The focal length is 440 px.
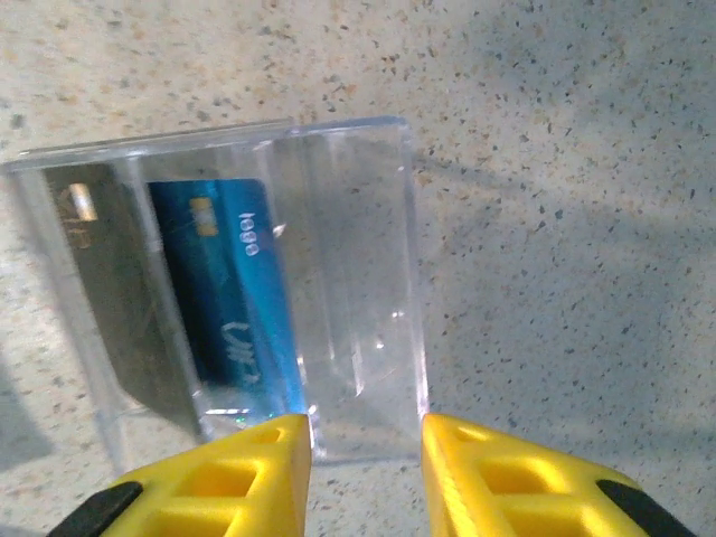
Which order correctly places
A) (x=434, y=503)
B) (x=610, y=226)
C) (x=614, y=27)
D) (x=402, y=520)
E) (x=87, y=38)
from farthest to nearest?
(x=402, y=520) → (x=610, y=226) → (x=614, y=27) → (x=87, y=38) → (x=434, y=503)

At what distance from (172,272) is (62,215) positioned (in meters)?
0.040

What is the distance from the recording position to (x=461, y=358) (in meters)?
0.206

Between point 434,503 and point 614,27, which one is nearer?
point 434,503

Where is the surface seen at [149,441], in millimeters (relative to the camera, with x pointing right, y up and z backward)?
(-91, -73, -188)

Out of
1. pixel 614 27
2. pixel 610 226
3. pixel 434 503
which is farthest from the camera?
pixel 610 226

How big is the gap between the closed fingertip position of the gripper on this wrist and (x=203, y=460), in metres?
0.035

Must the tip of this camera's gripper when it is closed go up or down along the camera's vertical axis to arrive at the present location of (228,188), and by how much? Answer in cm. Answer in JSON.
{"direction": "up", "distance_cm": 5.7}

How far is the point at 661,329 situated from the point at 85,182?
0.261m

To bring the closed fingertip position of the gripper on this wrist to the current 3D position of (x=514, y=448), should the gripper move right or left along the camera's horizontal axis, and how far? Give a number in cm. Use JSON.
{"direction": "right", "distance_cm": 2.4}

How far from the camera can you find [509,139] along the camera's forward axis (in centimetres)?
17.6

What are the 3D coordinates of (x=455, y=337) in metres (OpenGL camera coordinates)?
(0.044, -0.030, -0.202)

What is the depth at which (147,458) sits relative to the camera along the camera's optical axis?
0.190 meters

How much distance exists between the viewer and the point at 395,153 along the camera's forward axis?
0.556 ft

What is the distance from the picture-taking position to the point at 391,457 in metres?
0.217

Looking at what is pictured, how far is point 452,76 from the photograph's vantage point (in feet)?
0.539

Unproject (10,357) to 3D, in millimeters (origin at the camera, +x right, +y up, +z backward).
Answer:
(-133, -32, -165)

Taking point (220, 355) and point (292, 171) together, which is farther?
point (292, 171)

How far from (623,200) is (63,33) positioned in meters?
0.225

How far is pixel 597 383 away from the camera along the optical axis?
0.228m

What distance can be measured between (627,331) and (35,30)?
27.3cm

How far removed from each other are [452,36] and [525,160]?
5.7 centimetres

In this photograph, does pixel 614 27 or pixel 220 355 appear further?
pixel 614 27

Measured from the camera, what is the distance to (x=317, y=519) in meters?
0.220

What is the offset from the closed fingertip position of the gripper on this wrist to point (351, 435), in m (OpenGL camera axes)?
(-0.005, -0.043, -0.114)

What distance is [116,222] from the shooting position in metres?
0.119

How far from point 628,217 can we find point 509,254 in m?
0.060
